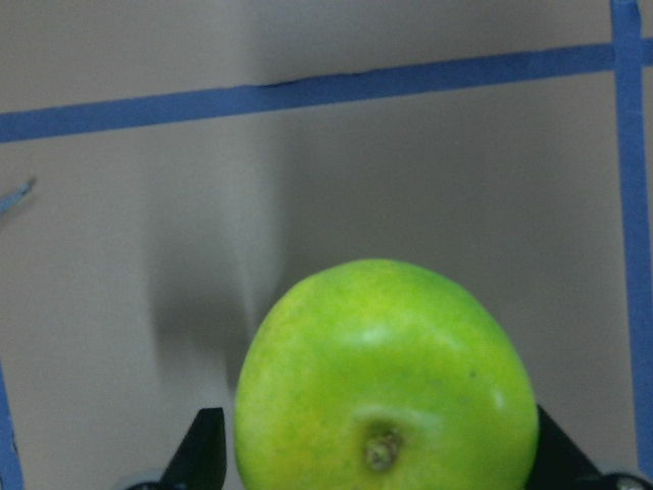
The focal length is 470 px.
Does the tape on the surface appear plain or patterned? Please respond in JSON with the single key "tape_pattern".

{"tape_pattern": "plain"}

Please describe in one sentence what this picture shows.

A green apple, with dark gripper fingers on either side of it, is seen above a pale surface marked with strips of blue tape.

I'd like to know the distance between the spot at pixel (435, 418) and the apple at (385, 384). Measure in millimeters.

15 mm

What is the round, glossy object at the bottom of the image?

A green apple

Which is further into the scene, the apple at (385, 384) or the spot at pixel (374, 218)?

The spot at pixel (374, 218)

